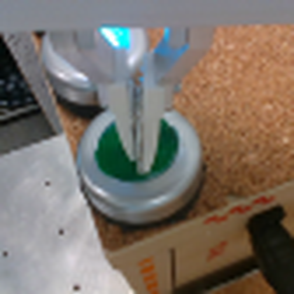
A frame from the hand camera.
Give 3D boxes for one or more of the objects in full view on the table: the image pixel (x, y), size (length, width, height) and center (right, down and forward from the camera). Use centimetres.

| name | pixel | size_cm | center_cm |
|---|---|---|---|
| silver round push light | [145, 201] | [6.5, 5.6, 3.8] | [-0.2, 1.4, 20.3] |

